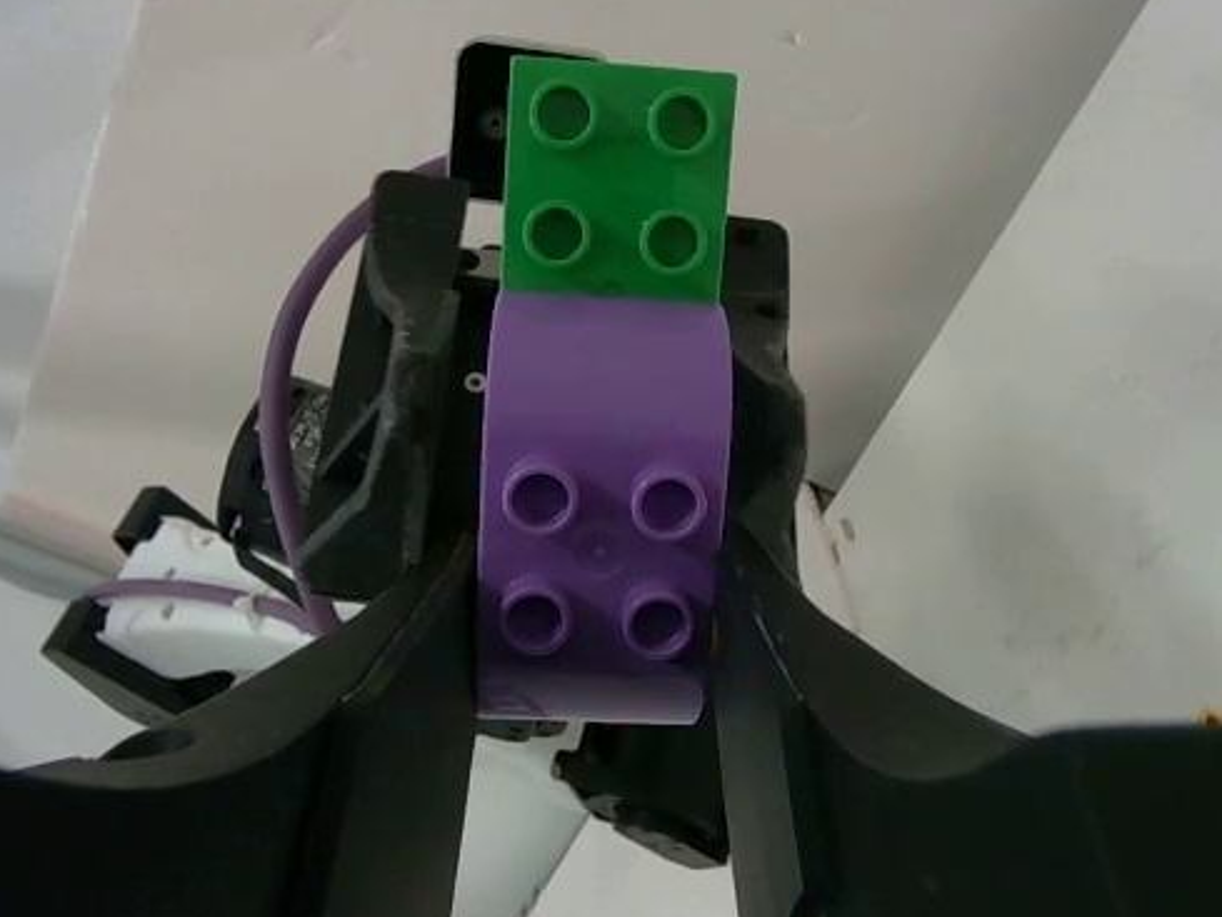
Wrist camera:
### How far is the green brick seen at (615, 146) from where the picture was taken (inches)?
Roughly 5.3 in.

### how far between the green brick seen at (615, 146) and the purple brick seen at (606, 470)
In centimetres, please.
4.4 cm or so.

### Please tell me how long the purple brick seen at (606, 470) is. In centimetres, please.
Approximately 5.7 cm.

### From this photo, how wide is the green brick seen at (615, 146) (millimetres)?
30 mm wide.

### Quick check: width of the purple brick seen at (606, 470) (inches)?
My estimate is 1.2 in.

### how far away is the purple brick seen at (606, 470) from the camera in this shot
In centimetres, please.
That's 12.6 cm.

